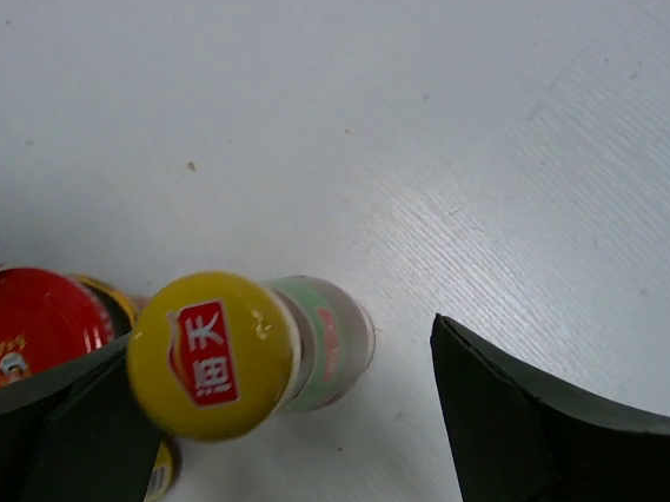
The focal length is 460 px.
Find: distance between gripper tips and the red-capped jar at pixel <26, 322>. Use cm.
9.2 cm
